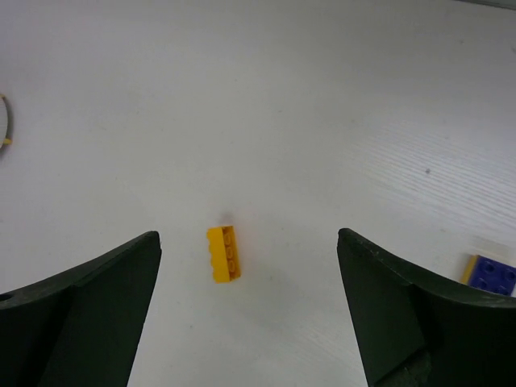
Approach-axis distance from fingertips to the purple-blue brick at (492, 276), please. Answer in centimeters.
3.9 centimeters ahead.
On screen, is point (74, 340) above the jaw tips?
No.
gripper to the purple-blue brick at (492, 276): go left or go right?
Looks like right.
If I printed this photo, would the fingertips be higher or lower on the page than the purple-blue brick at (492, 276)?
In the photo, the fingertips appear higher than the purple-blue brick at (492, 276).
